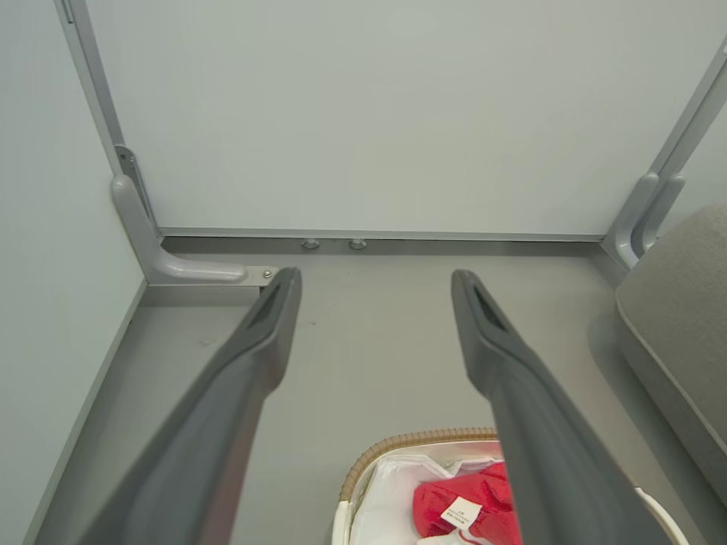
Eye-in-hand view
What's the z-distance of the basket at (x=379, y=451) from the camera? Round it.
I'd estimate 0.37 meters.
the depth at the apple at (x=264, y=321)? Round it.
I can't spot any apple.
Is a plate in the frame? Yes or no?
No
